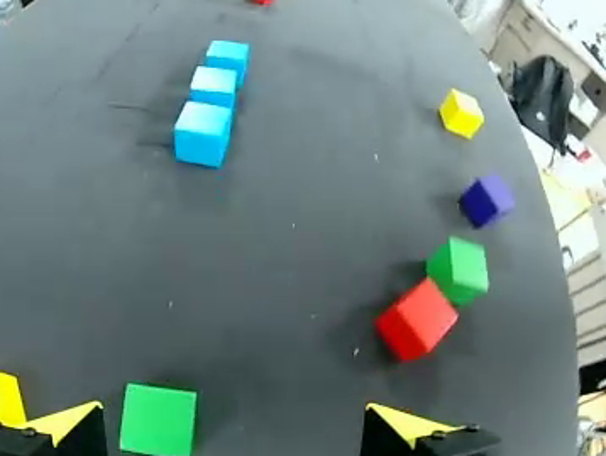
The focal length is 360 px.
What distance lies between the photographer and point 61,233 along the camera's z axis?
181 millimetres

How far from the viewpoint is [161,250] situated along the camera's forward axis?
19.2 centimetres

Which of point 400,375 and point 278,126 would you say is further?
point 278,126

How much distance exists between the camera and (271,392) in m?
0.167

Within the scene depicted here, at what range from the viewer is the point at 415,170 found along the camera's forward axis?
0.280m

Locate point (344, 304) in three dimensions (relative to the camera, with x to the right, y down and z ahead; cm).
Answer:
(2.5, 4.3, 20.3)

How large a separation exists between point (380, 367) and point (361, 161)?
0.150m

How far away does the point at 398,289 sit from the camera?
8.60 inches

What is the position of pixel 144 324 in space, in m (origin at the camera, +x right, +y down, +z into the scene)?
(-0.082, 0.050, 0.168)

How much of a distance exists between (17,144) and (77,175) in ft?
0.238

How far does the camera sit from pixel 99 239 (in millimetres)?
185

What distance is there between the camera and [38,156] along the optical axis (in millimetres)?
204

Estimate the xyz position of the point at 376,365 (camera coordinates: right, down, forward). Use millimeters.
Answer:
(44, 76, 189)

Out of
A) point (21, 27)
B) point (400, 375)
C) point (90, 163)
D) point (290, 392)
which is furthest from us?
point (21, 27)

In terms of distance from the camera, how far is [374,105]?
31.3 centimetres

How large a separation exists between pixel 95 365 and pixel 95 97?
216 millimetres

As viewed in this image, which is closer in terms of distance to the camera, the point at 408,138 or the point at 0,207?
the point at 0,207

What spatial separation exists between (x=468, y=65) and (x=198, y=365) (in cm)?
51.3

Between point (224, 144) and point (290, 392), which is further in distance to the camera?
point (224, 144)

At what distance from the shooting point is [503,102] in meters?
0.417

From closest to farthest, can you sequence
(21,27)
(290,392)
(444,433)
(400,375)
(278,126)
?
(444,433) < (290,392) < (400,375) < (278,126) < (21,27)

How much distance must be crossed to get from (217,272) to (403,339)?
11.1cm

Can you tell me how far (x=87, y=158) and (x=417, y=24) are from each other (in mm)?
502
